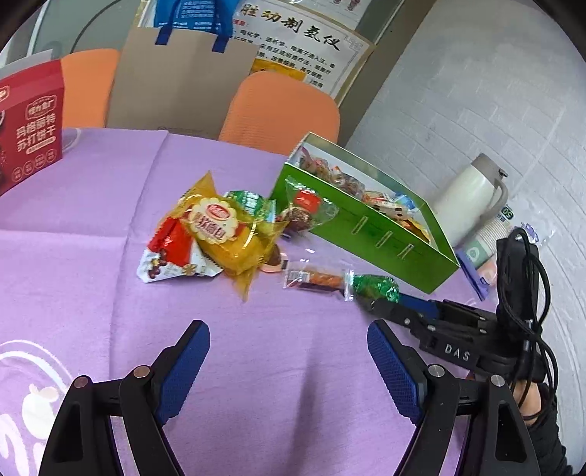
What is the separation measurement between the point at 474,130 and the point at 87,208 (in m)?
0.906

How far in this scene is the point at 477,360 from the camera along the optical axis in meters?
0.111

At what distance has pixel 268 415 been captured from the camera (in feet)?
0.415

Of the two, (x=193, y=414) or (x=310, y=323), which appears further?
(x=310, y=323)

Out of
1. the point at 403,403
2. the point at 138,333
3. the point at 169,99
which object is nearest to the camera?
the point at 403,403

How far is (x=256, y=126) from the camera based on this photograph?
61.6 centimetres

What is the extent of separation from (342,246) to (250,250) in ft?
0.496

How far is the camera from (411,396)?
59 mm

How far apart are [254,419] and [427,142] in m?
0.892

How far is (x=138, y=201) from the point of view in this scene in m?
0.214

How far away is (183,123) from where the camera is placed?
0.631 meters

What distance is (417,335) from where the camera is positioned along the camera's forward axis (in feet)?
0.524

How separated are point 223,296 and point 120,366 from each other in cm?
10.0

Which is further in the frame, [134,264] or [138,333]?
[134,264]

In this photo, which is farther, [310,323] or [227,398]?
[310,323]

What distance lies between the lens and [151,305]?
0.148 metres

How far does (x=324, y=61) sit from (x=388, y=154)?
1.596 feet

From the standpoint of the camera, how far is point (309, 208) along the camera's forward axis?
254 mm

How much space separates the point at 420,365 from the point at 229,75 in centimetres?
78.6

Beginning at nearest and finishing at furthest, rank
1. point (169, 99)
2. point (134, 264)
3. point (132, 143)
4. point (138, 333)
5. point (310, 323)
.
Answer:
point (138, 333)
point (134, 264)
point (310, 323)
point (132, 143)
point (169, 99)

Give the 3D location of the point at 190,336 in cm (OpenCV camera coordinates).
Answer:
(-4.3, 4.1, 8.7)

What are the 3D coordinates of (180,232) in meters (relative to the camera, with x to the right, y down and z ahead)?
(-0.080, -0.005, 0.156)

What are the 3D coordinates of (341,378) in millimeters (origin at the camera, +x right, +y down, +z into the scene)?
(41, 115, 169)
